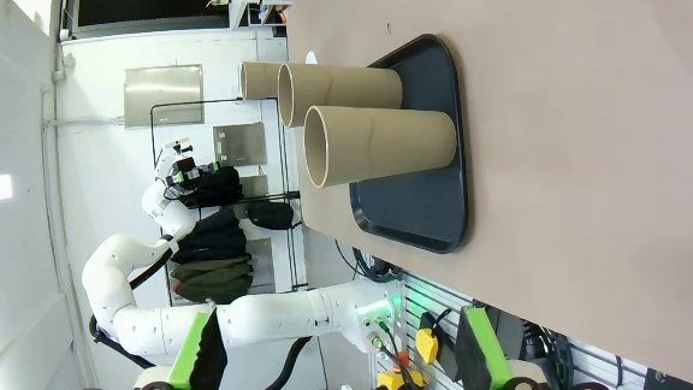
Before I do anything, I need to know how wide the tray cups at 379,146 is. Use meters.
0.073 m

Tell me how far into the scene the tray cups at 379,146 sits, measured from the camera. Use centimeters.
44.0 cm

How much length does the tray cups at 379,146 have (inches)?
6.9 in

